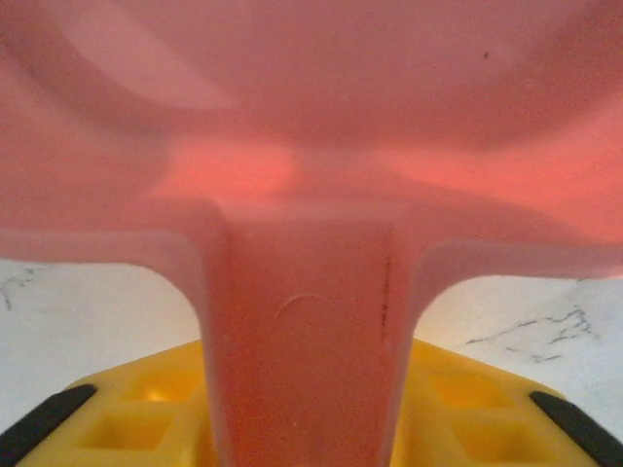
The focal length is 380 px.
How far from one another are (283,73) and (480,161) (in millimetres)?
41

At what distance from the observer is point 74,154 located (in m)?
0.070

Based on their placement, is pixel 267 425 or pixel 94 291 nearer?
pixel 267 425

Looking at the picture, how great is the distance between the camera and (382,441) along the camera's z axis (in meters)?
0.060

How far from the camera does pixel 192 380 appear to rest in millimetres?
70

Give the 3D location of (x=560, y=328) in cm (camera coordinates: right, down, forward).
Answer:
(5.9, 2.3, 8.8)

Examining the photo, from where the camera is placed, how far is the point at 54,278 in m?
0.088

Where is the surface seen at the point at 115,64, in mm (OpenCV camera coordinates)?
(-36, -31, 70)

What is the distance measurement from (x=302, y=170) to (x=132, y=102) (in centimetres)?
3.5

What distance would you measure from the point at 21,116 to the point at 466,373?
9.3 centimetres

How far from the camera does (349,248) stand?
0.179 feet

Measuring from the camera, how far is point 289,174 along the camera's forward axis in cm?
6.9

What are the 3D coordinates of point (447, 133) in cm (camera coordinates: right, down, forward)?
(2.6, -1.9, 7.3)

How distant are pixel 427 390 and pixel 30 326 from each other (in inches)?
3.74

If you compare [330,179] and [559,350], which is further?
[559,350]

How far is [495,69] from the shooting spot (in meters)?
0.070

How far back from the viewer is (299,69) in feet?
0.228

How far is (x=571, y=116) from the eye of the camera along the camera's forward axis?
0.232 ft

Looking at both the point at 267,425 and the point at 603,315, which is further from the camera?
the point at 603,315

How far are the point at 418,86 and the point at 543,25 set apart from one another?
0.078ft

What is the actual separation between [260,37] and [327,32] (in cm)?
1.2
